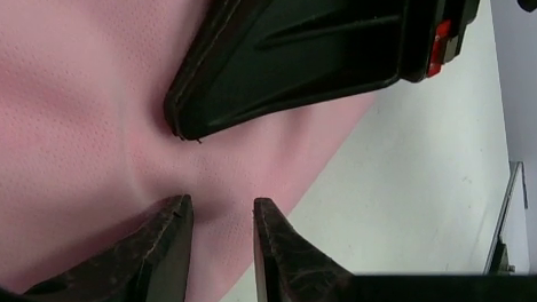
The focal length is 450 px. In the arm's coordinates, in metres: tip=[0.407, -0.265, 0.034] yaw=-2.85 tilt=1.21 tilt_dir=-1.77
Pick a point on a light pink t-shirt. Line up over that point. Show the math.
Light pink t-shirt: at (16, 49)
Where the gripper would land: (198, 206)
Offset right in the image: about -0.067 m
Offset up in the image: about 0.037 m
Image right, in the arm's axes = (cos(yaw), sin(yaw)) = (cos(-2.85), sin(-2.85)) = (-0.958, -0.287)
Image up, in the arm's axes = (-sin(yaw), cos(yaw)) = (0.287, -0.958)
Move = offset right * image right + offset up * image up = -0.067 * (-0.958, -0.287) + 0.037 * (0.287, -0.958) = (0.075, -0.016) m
Target = tip + move = (0.407, -0.265) + (0.075, -0.016) = (0.482, -0.281) m
Length of the move = sqrt(0.075^2 + (-0.016)^2) = 0.077 m
Lined up already (within 0.02 m)? 0.077 >= 0.02, so no
